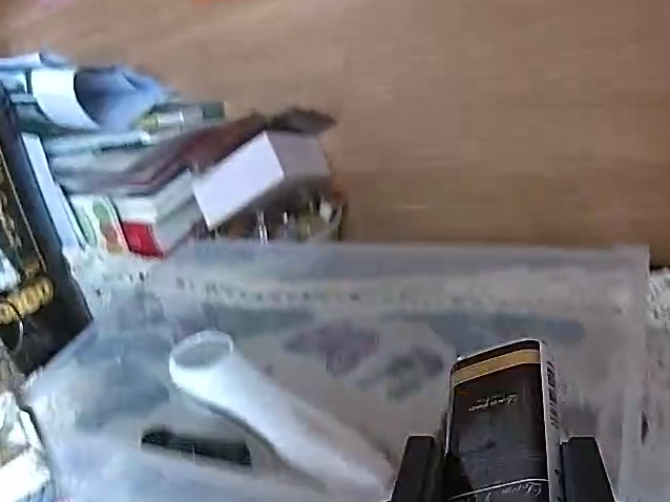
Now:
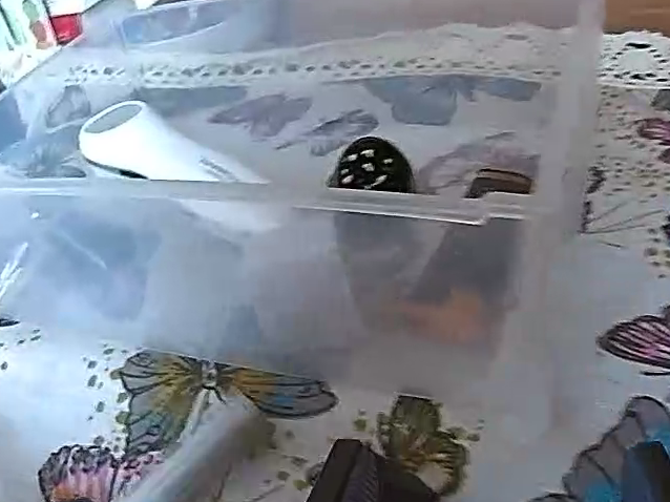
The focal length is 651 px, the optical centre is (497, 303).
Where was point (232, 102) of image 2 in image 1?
[301, 327]
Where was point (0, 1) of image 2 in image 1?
[70, 199]
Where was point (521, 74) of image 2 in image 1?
[566, 314]
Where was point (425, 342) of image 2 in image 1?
out of view
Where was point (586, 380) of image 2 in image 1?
out of view
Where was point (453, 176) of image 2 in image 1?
hidden
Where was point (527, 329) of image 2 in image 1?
out of view
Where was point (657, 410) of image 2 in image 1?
out of view
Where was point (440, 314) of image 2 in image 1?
out of view
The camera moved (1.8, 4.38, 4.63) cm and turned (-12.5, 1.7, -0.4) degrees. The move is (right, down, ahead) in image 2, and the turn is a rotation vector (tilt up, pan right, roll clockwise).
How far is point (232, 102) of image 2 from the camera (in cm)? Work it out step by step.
Match in image 1: (301, 327)
Lens distortion: too large to triangulate
Depth ≈ 33.3 cm
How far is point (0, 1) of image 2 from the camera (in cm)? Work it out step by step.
Match in image 1: (70, 199)
Lens distortion: too large to triangulate
Depth ≈ 29.1 cm
